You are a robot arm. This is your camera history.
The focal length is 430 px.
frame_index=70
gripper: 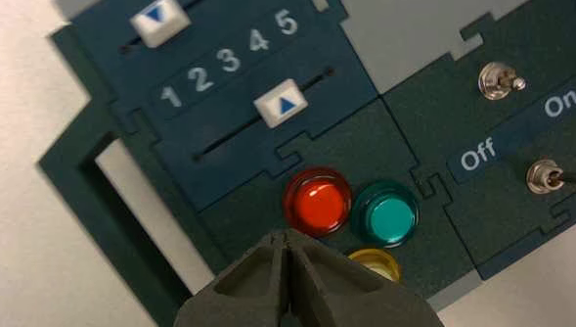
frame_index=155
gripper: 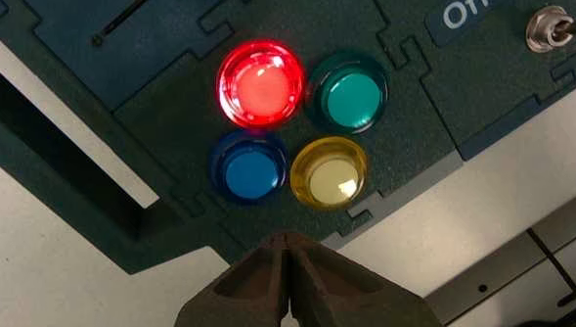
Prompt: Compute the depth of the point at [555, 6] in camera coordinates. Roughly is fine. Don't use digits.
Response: Seventeen centimetres.

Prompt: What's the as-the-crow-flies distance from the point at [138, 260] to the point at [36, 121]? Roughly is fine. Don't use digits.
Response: Seven centimetres.

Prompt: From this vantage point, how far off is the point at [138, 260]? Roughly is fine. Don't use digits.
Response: Eighteen centimetres.

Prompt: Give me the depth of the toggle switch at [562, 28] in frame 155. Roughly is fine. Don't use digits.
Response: Sixteen centimetres.

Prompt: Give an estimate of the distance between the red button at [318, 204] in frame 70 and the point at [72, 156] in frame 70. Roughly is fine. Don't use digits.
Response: Eleven centimetres.

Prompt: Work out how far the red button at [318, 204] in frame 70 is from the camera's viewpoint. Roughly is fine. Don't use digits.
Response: Nineteen centimetres.

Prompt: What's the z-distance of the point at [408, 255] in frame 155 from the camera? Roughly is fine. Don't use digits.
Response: Thirty-two centimetres.

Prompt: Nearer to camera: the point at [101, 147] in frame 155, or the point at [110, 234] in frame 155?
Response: The point at [110, 234] in frame 155.

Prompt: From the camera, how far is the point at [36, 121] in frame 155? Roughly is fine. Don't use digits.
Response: Sixteen centimetres.

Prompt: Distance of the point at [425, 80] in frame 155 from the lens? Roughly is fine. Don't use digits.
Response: Seventeen centimetres.

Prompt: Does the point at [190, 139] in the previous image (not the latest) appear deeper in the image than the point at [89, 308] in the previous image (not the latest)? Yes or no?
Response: No.

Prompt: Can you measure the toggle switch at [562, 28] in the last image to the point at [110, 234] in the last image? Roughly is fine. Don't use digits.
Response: Nineteen centimetres.

